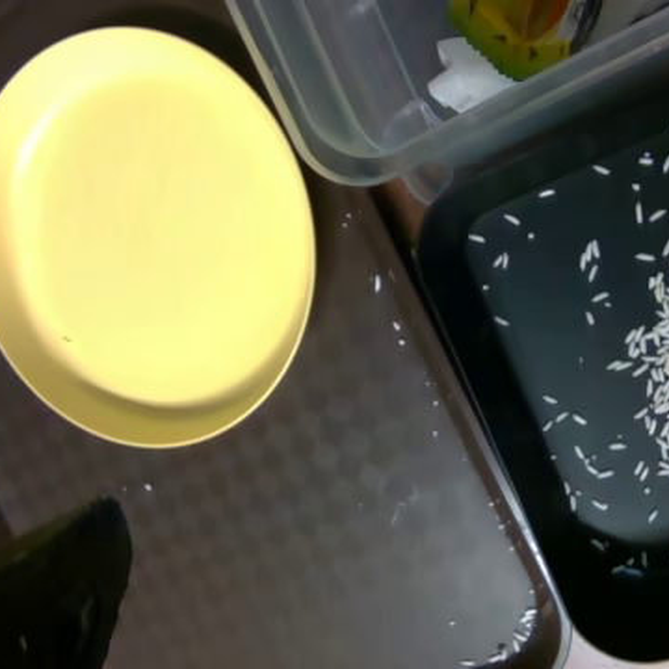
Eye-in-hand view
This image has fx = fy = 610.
The black tray at (649, 619): offset from the fingertips, in the hand frame in cm? A rough figure will do.
9 cm to the right, 14 cm down, 10 cm forward
Fingertips to the yellow plate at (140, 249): how far in cm? A rough figure will do.
24 cm
